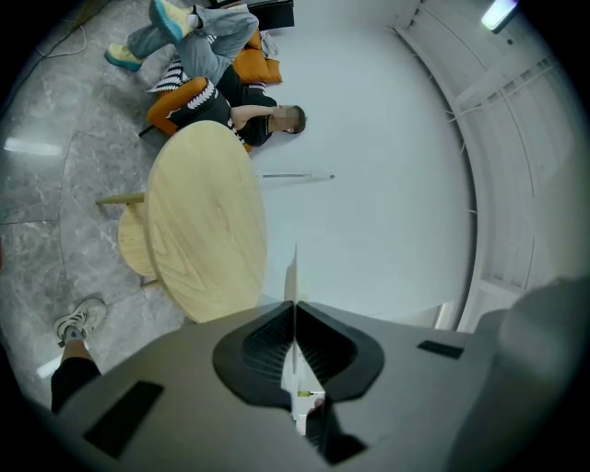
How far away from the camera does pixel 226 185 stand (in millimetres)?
333

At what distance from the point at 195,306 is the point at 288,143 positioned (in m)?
1.12

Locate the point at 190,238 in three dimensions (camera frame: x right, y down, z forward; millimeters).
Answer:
(-176, 4, 202)

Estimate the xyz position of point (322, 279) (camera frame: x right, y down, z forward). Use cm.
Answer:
(20.7, 33.4, 101.6)

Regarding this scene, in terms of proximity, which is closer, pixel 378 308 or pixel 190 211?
pixel 190 211

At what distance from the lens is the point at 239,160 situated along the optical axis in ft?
1.34

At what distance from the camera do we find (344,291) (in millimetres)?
1012

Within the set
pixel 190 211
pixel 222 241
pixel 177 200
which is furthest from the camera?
pixel 222 241

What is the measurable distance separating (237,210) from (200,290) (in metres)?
0.25

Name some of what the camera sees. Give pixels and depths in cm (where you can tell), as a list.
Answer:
- table (203, 221): 24.0 cm
- plate (291, 276)

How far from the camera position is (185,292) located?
0.17 metres

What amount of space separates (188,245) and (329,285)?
1.00 metres

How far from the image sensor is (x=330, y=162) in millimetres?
933

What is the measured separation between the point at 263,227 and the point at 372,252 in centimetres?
82.5

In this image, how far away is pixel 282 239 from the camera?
3.312 feet

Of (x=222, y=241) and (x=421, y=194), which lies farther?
(x=421, y=194)

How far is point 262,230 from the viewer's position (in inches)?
24.53

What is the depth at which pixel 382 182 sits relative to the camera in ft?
3.00
